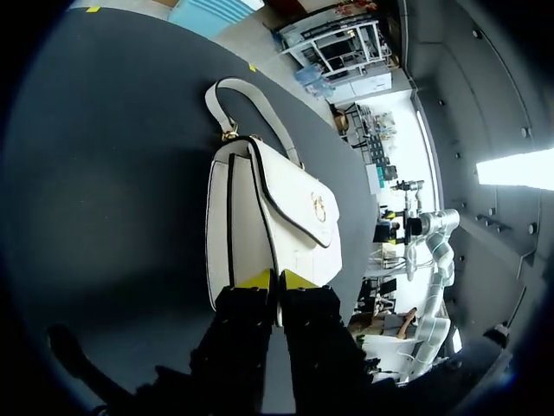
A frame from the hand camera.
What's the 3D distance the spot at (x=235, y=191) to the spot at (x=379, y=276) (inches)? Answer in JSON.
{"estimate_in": 104.2}
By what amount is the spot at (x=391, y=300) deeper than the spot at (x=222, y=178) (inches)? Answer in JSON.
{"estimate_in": 139.4}
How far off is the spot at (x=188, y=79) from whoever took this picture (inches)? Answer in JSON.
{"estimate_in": 5.6}
